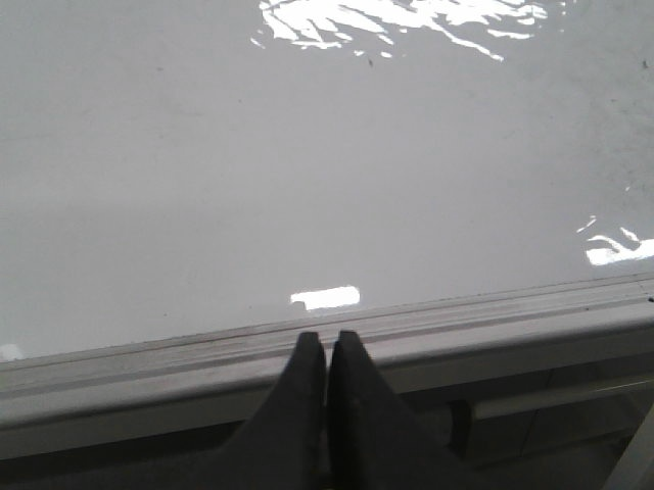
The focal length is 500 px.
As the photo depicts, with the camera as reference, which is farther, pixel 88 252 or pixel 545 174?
pixel 545 174

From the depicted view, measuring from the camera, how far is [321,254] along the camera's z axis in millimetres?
181

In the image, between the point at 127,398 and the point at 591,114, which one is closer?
the point at 127,398

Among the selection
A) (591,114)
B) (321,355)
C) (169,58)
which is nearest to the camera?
(321,355)

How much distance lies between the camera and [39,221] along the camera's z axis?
168 mm

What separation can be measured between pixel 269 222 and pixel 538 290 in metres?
0.10

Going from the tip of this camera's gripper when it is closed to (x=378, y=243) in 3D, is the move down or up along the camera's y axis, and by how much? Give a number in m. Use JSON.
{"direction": "up", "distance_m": 0.026}

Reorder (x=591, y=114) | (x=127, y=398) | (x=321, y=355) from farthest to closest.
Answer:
1. (x=591, y=114)
2. (x=127, y=398)
3. (x=321, y=355)

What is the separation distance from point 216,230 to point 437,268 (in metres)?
0.08

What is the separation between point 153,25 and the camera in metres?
0.18

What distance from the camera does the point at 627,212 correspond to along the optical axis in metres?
0.20

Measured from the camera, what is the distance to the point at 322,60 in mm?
188

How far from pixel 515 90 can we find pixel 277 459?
0.574 ft

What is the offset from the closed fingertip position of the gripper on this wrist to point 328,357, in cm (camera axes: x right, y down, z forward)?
(0.1, 0.1, 1.4)

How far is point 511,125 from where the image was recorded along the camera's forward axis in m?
0.20

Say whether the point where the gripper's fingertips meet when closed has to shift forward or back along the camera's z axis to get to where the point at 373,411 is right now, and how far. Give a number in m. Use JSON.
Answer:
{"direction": "back", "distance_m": 0.036}

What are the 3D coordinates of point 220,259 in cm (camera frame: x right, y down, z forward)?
(-3.8, 1.2, 17.6)

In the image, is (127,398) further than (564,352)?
No

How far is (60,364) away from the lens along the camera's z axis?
0.16 m

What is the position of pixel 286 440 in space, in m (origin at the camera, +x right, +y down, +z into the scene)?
(-0.006, 0.030, 0.071)

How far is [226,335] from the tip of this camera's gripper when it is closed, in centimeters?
6.6

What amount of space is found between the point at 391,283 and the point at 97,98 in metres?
0.12

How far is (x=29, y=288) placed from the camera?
0.17m

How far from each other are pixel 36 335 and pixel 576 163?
20.3cm

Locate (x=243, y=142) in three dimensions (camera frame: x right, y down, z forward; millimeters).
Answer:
(-30, -30, 181)

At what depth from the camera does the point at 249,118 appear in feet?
0.60
